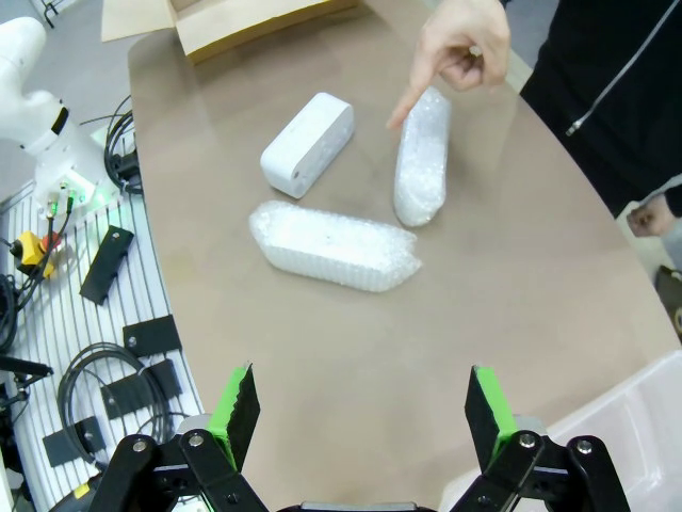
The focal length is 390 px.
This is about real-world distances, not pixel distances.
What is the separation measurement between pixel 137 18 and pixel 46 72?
9.388 ft

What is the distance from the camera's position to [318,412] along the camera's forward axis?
1.312 feet

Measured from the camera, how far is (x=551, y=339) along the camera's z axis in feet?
1.335

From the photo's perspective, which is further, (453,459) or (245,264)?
(245,264)

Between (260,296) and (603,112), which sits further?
(603,112)

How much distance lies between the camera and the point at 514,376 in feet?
1.303

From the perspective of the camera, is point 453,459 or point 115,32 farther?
point 115,32

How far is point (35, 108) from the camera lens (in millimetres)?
474

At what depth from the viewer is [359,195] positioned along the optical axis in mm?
491

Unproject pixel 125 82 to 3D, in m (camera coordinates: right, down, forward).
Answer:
(-1.343, -1.124, 1.948)

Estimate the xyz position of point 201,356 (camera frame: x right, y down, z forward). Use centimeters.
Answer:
(-16.6, 11.0, 42.9)

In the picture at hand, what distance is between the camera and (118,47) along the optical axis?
2127 millimetres

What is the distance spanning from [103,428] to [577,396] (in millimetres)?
715

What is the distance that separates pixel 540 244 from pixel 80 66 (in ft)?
10.149

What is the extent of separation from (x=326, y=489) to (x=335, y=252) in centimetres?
25.5

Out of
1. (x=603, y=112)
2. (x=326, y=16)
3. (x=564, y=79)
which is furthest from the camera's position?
(x=326, y=16)

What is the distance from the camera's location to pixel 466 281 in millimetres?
441

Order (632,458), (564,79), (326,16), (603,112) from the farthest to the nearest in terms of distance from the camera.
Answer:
(326,16), (564,79), (603,112), (632,458)

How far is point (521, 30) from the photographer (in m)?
1.821

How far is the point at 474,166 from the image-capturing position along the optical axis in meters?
0.496

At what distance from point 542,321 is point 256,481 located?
0.380 metres

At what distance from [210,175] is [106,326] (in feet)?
1.138

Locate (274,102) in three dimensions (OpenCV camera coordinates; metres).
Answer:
(-0.105, -0.251, 0.562)
